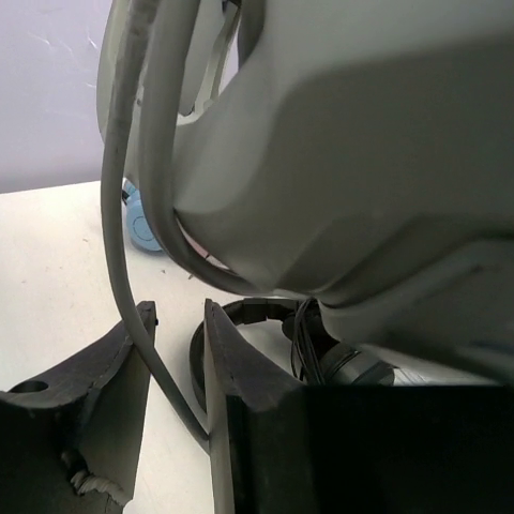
Prompt: How far must I translate sideways so my jaws align with the headphones @ (141, 235)?
Response: Compared with the fingertips, the headphones @ (141, 235) sit off to the side by 62 mm to the left.

Prompt: How far does the camera sit from the headphones @ (141, 235)?
Response: The photo places the headphones @ (141, 235) at a depth of 525 mm.

